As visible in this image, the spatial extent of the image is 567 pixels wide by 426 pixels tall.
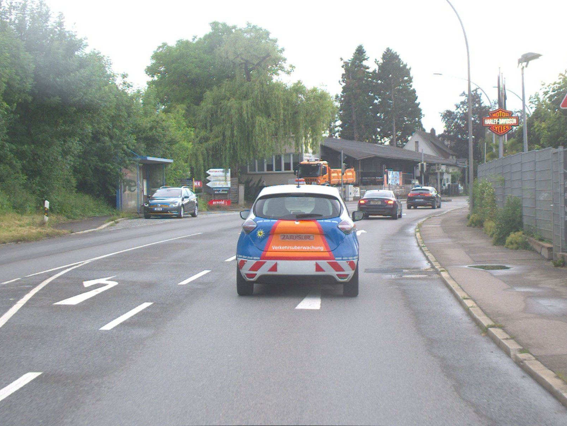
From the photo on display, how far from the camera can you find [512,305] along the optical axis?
1482 cm

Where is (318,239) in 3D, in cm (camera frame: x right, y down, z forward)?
(46, 34, 1586)

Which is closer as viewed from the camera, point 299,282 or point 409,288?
point 299,282

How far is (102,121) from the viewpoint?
58.9m

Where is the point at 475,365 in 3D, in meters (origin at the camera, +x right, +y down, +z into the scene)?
(1.68, 1.32, 10.62)

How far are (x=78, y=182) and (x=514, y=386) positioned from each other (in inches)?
1947

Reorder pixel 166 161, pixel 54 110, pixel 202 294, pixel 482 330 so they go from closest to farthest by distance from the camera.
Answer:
pixel 482 330
pixel 202 294
pixel 54 110
pixel 166 161

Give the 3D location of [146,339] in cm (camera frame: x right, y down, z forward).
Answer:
(-136, 125, 1202)

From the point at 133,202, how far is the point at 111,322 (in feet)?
156

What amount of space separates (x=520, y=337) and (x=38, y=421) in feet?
18.7

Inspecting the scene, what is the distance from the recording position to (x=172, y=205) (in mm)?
55098

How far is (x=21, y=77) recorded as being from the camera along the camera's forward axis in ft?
147

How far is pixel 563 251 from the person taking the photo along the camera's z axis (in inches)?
924

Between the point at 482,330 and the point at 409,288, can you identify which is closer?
the point at 482,330

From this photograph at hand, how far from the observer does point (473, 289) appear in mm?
17280

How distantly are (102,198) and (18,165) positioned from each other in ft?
38.2

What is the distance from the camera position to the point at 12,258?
990 inches

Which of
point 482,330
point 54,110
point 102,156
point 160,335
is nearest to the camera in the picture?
point 160,335

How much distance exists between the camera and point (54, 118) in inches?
1913

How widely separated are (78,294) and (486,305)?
5.71m

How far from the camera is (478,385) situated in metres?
9.60

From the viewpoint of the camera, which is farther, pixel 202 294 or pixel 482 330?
pixel 202 294

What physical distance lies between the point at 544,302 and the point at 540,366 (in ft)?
17.6
